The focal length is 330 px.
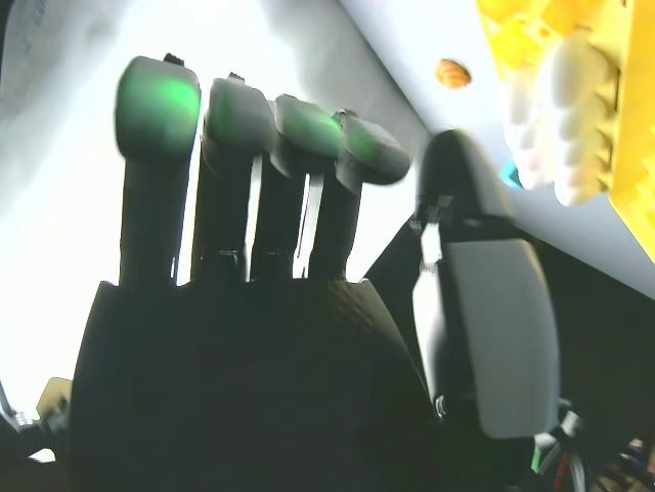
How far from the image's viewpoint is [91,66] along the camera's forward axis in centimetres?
29.5

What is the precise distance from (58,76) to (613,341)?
113.9 centimetres

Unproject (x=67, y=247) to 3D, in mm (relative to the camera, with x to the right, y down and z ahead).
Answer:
(-303, -9, 362)

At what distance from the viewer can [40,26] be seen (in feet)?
0.885

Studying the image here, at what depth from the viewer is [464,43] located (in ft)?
1.000

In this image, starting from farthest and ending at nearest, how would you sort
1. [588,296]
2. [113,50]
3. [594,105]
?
[588,296] > [113,50] > [594,105]

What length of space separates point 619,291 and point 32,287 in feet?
3.597

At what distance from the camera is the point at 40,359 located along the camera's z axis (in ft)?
1.327

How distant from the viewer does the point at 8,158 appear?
0.983ft

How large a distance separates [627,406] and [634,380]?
82 mm

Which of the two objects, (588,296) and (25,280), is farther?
(588,296)

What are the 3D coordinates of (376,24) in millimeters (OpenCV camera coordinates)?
(54, -273, 374)

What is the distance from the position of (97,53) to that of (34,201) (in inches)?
6.51

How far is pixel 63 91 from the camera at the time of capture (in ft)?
0.970

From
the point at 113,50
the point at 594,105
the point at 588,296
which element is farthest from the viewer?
the point at 588,296

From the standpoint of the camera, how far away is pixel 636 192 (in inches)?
10.74

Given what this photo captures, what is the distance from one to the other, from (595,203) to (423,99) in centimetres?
27.4

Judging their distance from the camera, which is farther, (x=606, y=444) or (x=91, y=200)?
(x=606, y=444)

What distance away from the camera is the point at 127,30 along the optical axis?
296 millimetres

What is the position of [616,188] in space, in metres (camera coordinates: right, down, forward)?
(0.268, -0.063, 0.292)

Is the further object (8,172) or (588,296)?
(588,296)

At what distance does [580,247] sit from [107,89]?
30.68 inches

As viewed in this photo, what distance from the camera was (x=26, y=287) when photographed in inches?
14.36
